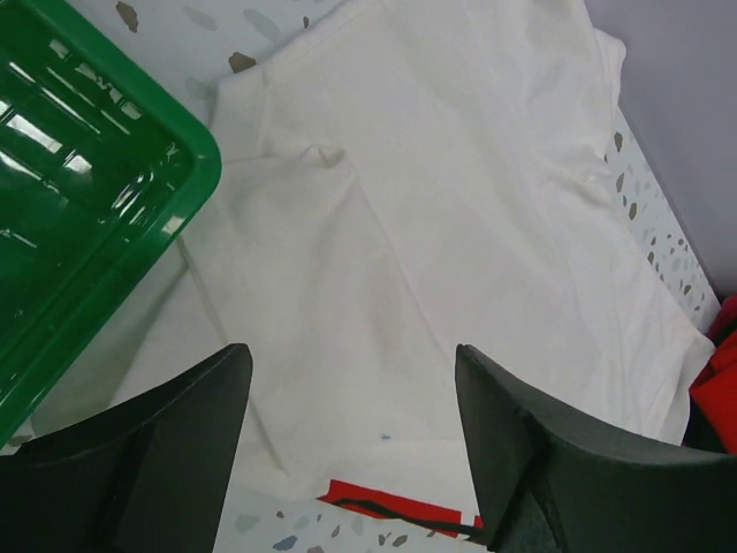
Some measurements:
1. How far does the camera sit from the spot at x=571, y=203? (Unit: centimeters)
40.7 centimeters.
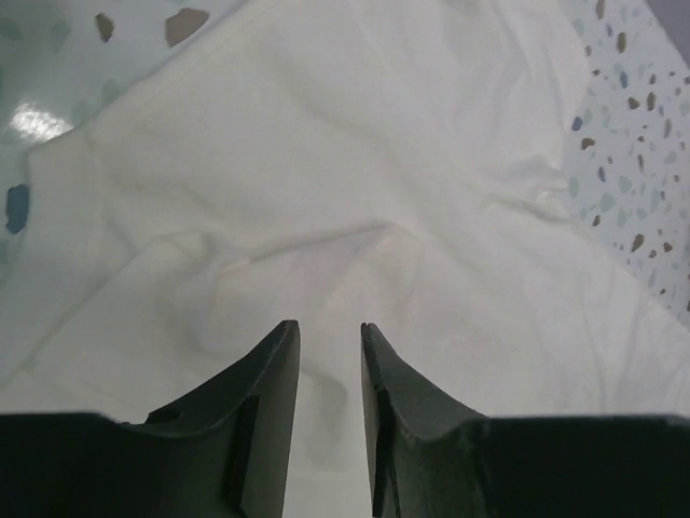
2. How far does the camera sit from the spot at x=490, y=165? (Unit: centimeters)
31.2 centimeters.
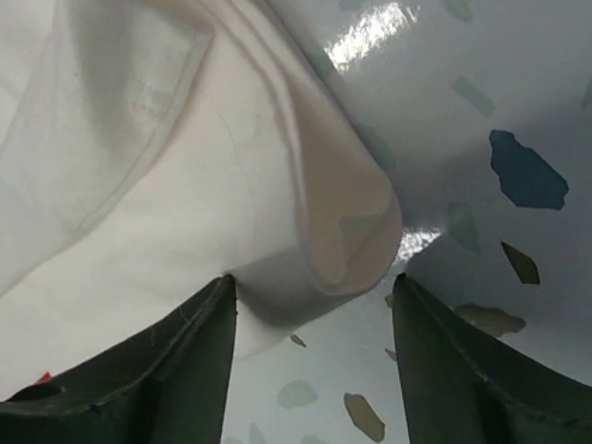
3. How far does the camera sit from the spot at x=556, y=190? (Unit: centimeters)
11.7 centimeters.
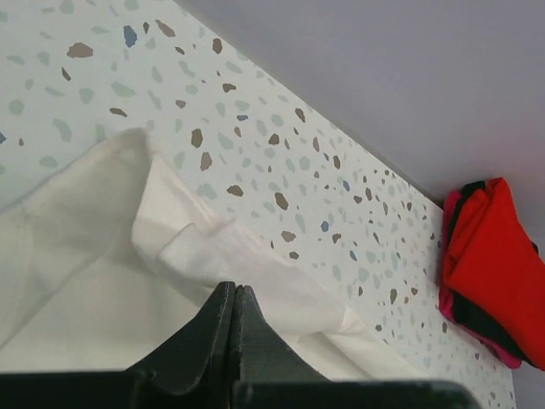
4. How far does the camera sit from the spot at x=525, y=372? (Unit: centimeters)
75.5 centimeters.
